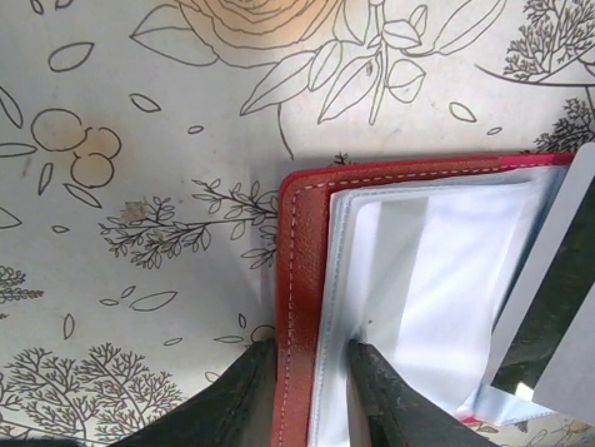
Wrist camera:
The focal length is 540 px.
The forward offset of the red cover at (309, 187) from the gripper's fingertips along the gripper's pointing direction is 0.5 in.
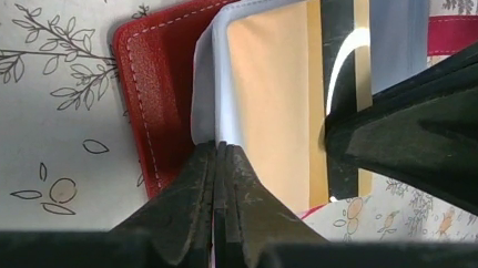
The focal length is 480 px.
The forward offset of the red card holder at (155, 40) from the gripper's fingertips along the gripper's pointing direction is 0.6 in.
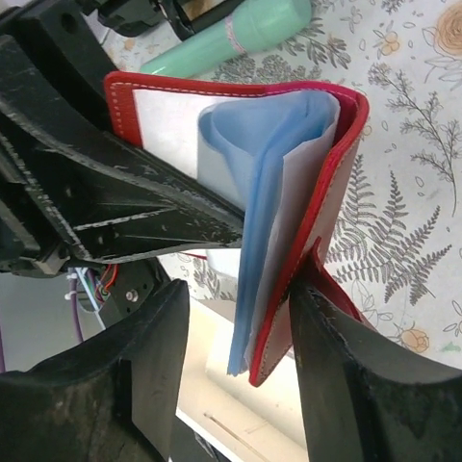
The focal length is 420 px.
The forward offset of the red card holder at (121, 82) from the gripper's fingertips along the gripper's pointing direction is 2.1 in.
